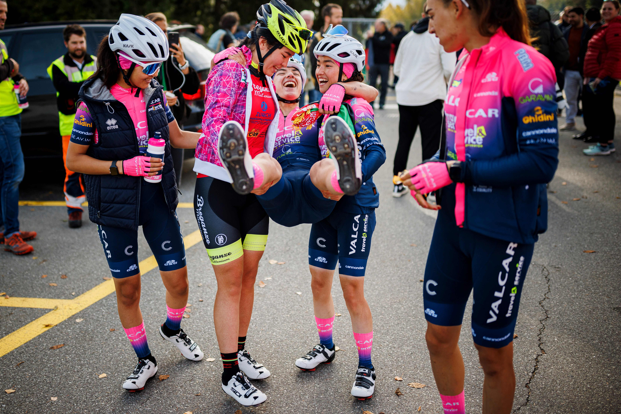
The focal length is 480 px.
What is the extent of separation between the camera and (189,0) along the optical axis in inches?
784

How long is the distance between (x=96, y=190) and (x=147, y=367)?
1.14m

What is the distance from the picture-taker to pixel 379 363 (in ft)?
10.4

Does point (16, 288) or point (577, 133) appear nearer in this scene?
point (16, 288)

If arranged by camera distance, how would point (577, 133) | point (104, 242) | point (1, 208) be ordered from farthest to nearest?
point (577, 133)
point (1, 208)
point (104, 242)

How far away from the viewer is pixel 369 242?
2.89 meters

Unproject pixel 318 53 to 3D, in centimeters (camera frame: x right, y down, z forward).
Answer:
(5, -89, 279)

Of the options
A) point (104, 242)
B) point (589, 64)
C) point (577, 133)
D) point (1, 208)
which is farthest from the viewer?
point (577, 133)

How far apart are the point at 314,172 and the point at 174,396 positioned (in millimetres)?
1595

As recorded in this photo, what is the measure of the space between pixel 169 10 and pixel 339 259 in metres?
15.0

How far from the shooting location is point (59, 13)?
1281 cm

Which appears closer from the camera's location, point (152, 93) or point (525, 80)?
point (525, 80)

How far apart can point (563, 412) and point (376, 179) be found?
16.4 feet

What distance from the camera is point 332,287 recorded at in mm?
4278

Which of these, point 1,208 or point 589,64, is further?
point 589,64

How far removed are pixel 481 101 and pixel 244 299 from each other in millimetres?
1843

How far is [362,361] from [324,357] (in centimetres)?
33

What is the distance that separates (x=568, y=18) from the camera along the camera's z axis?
10.8 meters

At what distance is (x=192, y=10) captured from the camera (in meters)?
20.1

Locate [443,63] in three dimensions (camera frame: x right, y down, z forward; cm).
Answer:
(164, -177, 591)

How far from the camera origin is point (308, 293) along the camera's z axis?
415 cm

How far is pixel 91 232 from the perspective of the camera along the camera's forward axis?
5.61 metres

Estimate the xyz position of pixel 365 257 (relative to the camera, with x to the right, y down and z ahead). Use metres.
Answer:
(0.33, 0.30, 2.86)
